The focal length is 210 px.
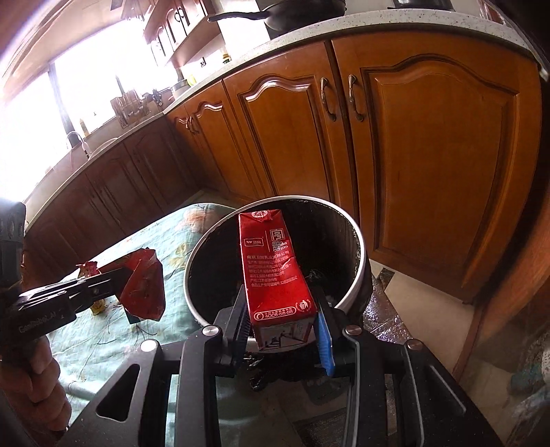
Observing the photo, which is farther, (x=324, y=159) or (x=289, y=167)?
(x=289, y=167)

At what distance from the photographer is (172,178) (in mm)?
1350

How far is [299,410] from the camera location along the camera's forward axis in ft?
0.84

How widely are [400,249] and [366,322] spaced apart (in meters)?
0.28

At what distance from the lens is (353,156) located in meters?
0.47

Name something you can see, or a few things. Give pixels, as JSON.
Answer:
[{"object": "wrapper", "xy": [144, 285]}]

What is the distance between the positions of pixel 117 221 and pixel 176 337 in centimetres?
143.0

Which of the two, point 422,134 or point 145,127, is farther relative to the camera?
point 145,127

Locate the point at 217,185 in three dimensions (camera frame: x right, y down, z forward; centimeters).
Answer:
(-38.2, -31.1, 123.8)

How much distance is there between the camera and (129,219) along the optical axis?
123.0 centimetres

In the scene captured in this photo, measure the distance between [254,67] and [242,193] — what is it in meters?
0.67

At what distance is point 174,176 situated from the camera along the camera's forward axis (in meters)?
1.35

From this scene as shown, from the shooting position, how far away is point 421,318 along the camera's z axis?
0.50m

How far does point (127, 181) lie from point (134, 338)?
4.413 feet

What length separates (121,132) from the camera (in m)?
1.20

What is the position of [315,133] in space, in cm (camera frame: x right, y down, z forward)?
(9.4, -26.7, 50.3)

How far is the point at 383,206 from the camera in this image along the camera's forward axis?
1.669ft

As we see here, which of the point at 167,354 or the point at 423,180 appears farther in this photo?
the point at 423,180
